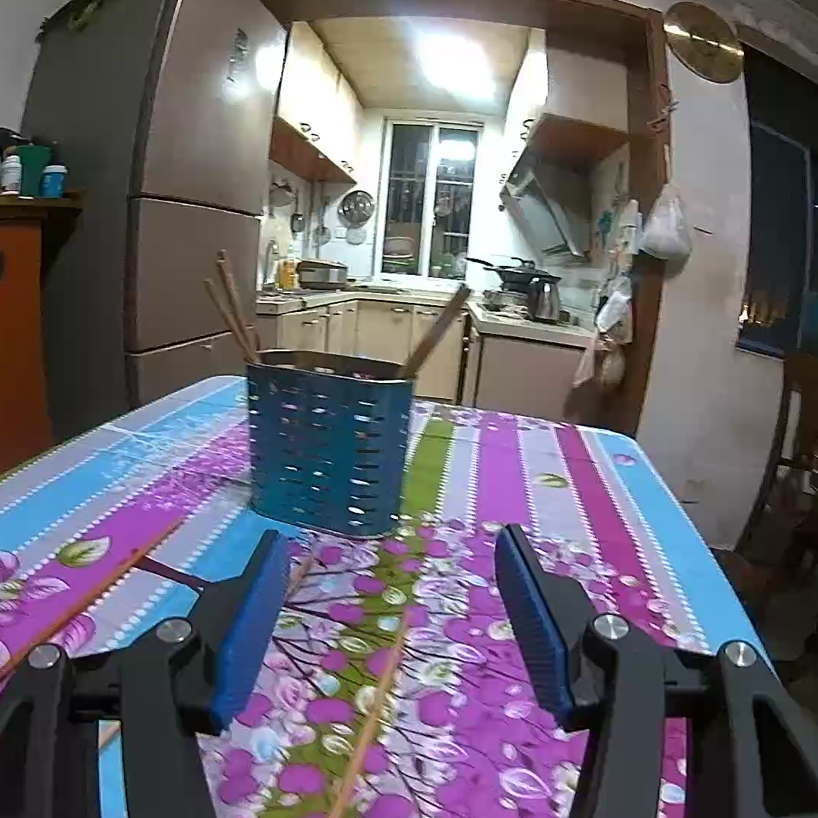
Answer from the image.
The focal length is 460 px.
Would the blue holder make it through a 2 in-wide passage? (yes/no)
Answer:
no
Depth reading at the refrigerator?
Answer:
about 28.2 in
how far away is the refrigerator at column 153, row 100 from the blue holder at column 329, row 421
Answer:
about 36.2 in
